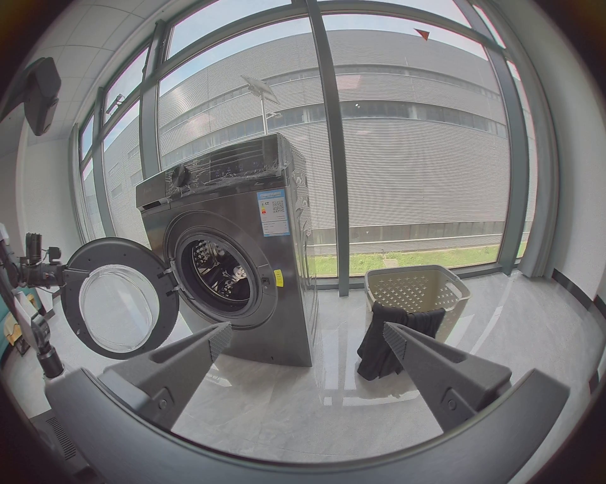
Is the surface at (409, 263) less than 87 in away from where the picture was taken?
Yes
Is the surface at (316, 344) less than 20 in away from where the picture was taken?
No
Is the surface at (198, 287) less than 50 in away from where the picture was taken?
Yes
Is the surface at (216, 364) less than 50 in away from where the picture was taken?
Yes
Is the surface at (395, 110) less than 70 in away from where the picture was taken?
Yes
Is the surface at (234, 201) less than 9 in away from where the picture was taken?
No
